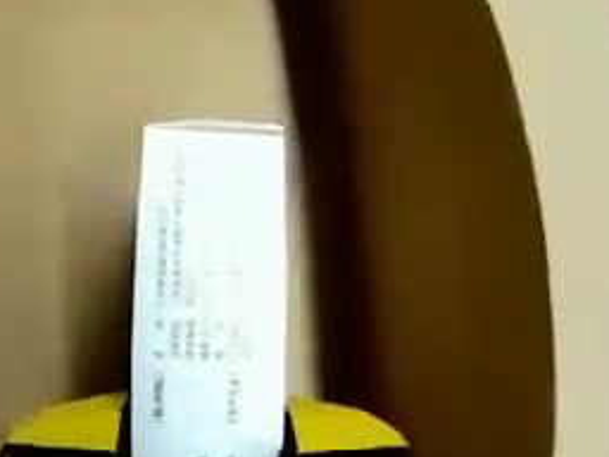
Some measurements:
Question: So which is further, the surface at (x=600, y=89) or the surface at (x=281, y=13)?
(A) the surface at (x=600, y=89) (B) the surface at (x=281, y=13)
Answer: (B) the surface at (x=281, y=13)

Question: Work out how far the surface at (x=82, y=98) is from the camera's viewpoint.
(A) 0.08 metres (B) 0.16 metres (C) 0.32 metres
Answer: (B) 0.16 metres

Question: Which one is closer to the lens, the surface at (x=381, y=232) or the surface at (x=493, y=420), in this image?
(A) the surface at (x=493, y=420) (B) the surface at (x=381, y=232)
Answer: (A) the surface at (x=493, y=420)

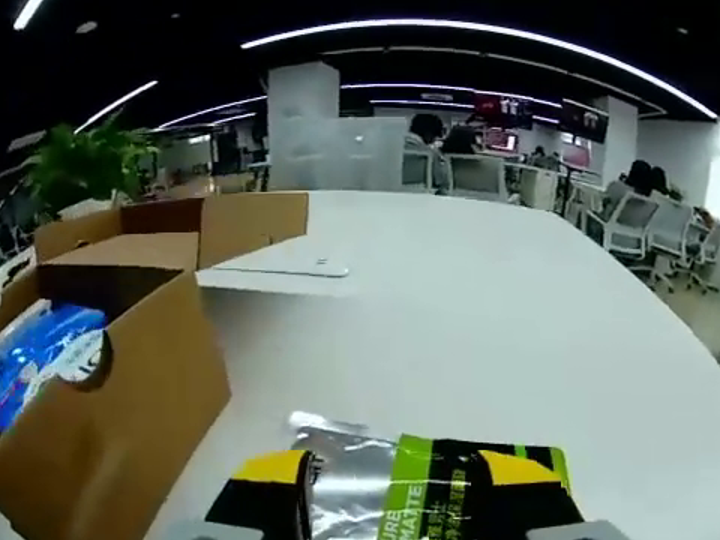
Question: Work out how far the surface at (x=644, y=381) is from the camera's viewpoint.
(A) 0.12 metres (B) 0.17 metres
Answer: (A) 0.12 metres

Question: Which one is closer to the lens, the surface at (x=348, y=297) or the surface at (x=309, y=360), in this image?
(A) the surface at (x=309, y=360) (B) the surface at (x=348, y=297)
Answer: (A) the surface at (x=309, y=360)

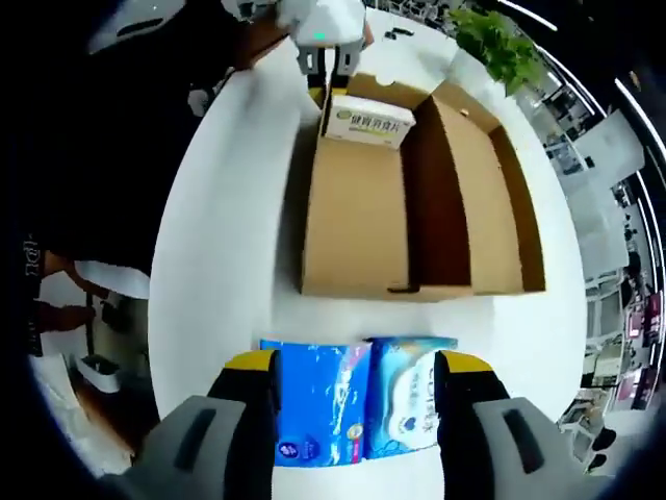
Question: Work out how far the surface at (x=449, y=311) is from the camera's viewpoint.
(A) 0.12 metres (B) 0.28 metres (C) 0.43 metres (D) 0.18 metres
Answer: (B) 0.28 metres

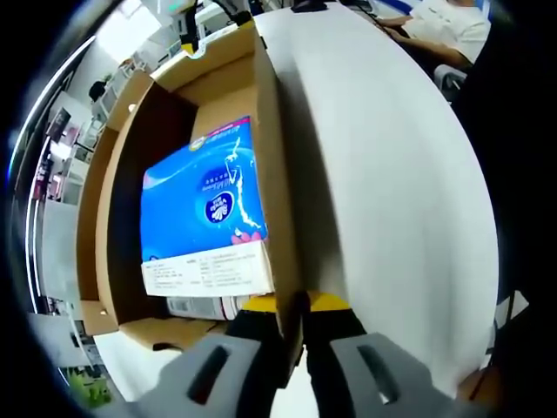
Question: Work out how far the surface at (x=414, y=278) is from the camera's viewpoint.
(A) 0.13 metres (B) 0.07 metres
Answer: (A) 0.13 metres

